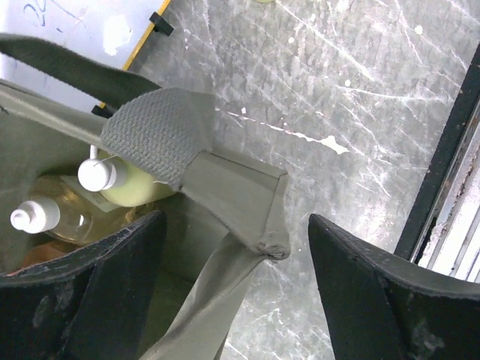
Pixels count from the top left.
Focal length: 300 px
Current distance from fingertips to the amber pump bottle at (x=64, y=217), in cm? Answer: 22
Current distance from fingertips to the yellow-green pump bottle at (x=135, y=184), in cm? Answer: 19
